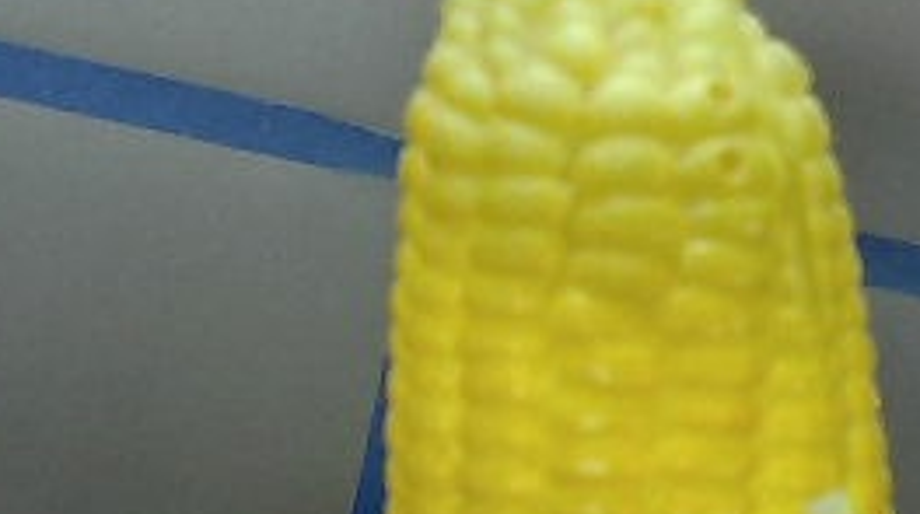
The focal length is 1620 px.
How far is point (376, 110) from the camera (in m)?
0.302
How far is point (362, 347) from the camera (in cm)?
31.1
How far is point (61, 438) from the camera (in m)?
0.311
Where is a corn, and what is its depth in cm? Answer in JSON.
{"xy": [638, 484], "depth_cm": 12.6}
